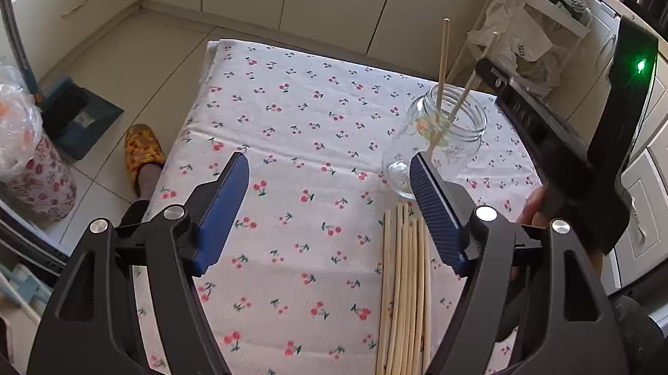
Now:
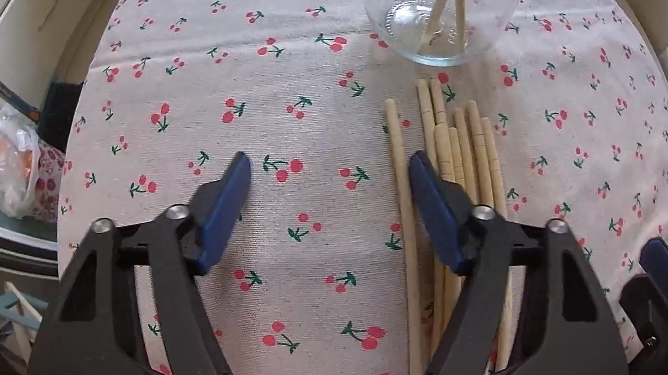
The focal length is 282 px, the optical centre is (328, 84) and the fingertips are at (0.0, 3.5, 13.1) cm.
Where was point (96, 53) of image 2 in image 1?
[197, 122]
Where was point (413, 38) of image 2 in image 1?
[400, 181]
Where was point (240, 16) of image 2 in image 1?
[310, 142]
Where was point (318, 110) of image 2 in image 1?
[350, 206]
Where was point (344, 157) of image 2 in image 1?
[360, 231]
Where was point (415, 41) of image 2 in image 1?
[400, 183]
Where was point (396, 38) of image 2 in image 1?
[391, 179]
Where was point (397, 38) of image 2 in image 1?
[391, 179]
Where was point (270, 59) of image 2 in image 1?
[328, 175]
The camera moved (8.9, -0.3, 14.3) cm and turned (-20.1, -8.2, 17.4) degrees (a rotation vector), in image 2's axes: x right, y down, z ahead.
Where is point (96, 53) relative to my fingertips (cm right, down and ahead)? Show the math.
In image 1: (197, 122)
Lens distortion: too large to triangulate
Depth by eye ≈ 17.5 cm
Right of the camera ≈ -19.3 cm
Down from the camera ≈ -2.5 cm
Offset = (right, down, depth) - fingertips = (-19.3, -2.5, 17.5) - (0.0, 3.5, 13.1) = (-19.3, -6.0, 4.4) cm
Between the fingers? no
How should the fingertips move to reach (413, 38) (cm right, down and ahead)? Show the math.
In image 1: (400, 181)
Lens distortion: too large to triangulate
Depth by eye ≈ 14.0 cm
Right of the camera ≈ 4.4 cm
Down from the camera ≈ -2.4 cm
Offset = (right, down, depth) - fingertips = (4.4, -2.4, 14.0) - (0.0, 3.5, 13.1) = (4.4, -5.9, 0.9) cm
Between the fingers? no
